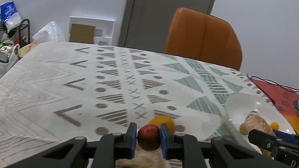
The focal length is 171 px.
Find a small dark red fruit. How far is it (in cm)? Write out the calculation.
Location: (149, 137)
Opposite edges: (148, 124), (148, 151)
Size in pixels = 151 - 124 = 27 px
True size ~ 2.1 cm
Distance = focal length * true size / size in pixels = 171 * 2.1 / 27 = 13.3 cm
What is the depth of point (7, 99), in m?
0.218
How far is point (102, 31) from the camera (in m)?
1.608
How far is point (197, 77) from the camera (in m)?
0.456
